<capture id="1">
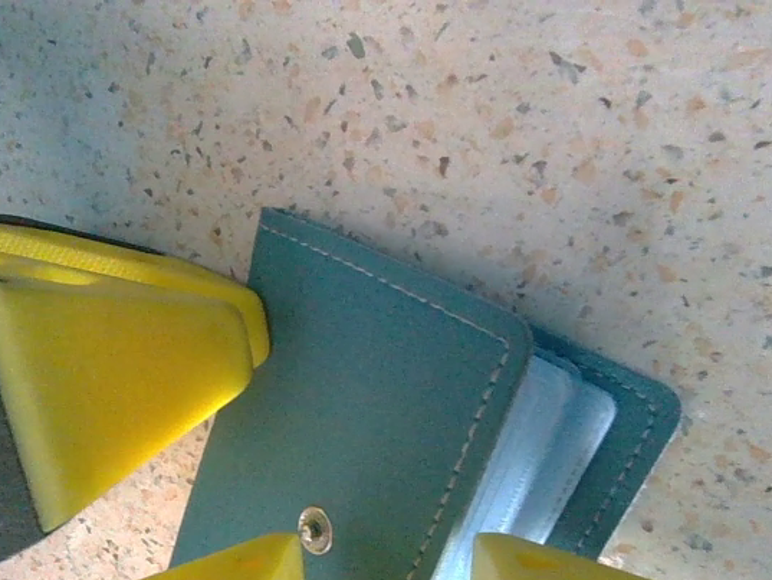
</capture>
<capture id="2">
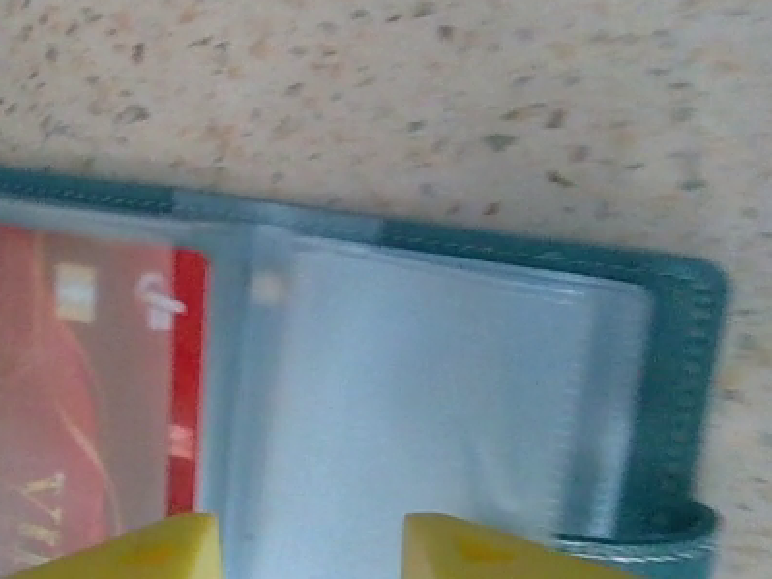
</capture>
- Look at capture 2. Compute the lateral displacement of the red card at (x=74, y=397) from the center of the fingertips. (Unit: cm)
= 4.5 left
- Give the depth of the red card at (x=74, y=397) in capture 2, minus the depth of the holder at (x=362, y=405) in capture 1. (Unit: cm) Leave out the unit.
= 4.6
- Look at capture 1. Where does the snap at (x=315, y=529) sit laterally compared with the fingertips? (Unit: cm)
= 1.3 left
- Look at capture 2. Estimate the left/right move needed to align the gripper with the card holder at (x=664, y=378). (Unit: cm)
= 6.0 right
